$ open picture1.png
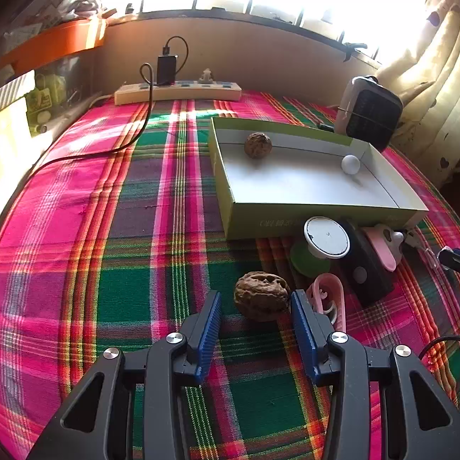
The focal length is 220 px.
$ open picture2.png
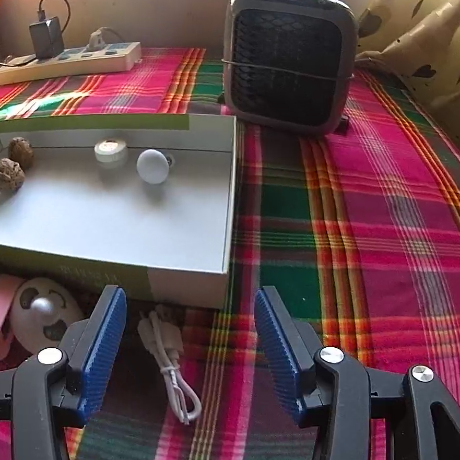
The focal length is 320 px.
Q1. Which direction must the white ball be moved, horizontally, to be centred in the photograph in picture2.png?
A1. right

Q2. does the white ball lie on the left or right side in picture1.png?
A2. right

